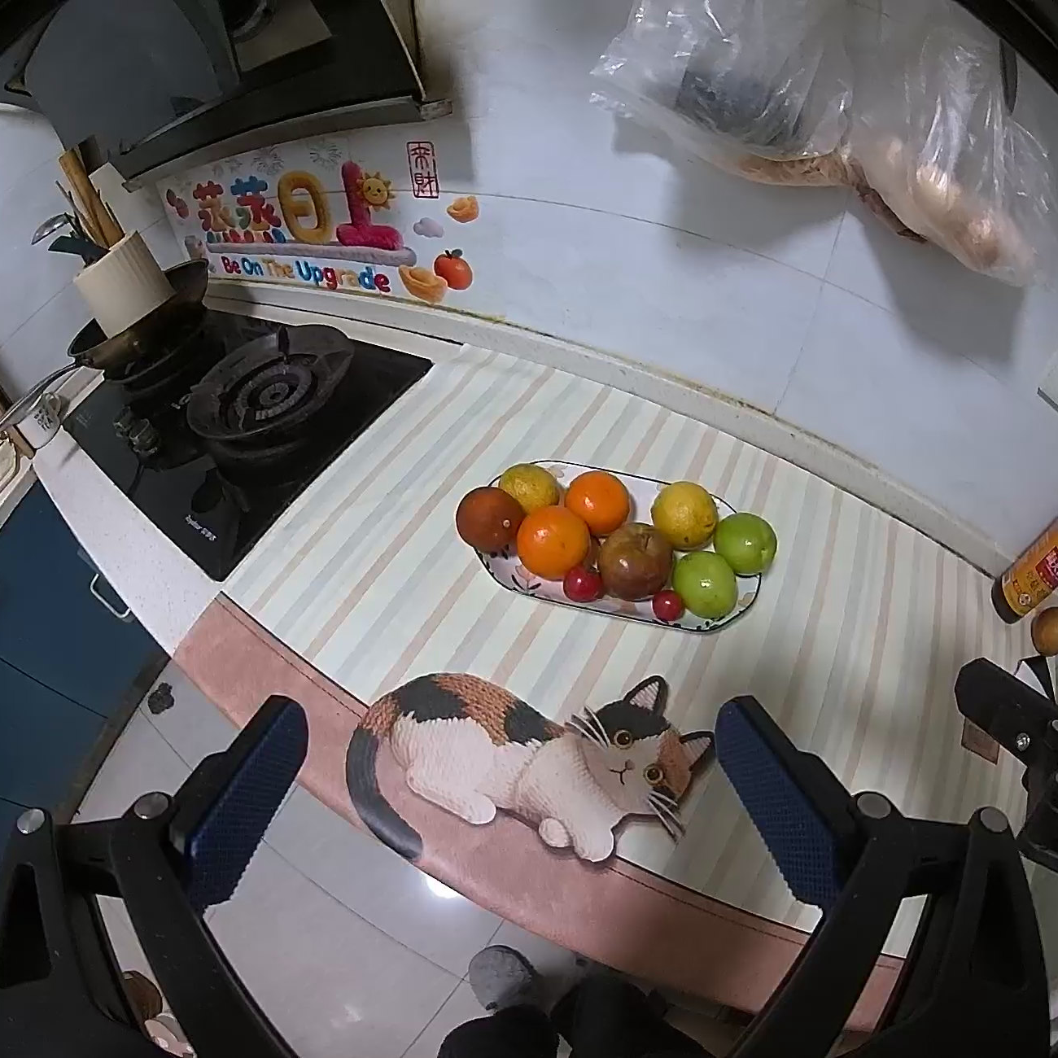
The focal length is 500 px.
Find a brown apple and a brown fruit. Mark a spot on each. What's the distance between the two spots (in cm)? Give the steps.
Brown apple: pixel (634, 560), depth ~ 39.5 cm
Brown fruit: pixel (489, 516), depth ~ 41.0 cm
Offset in the image plane ~ 12.2 cm
Depth offset = 41.0 - 39.5 = 1.5 cm
Distance = sqrt(offset in the image plane**2 + depth offset**2) = sqrt(12.2**2 + 1.5**2) = 12.3 cm
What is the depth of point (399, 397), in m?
0.61
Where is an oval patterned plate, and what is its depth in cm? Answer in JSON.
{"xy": [507, 570], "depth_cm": 45.0}
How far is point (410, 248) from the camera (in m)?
0.59
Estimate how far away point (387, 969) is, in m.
0.81
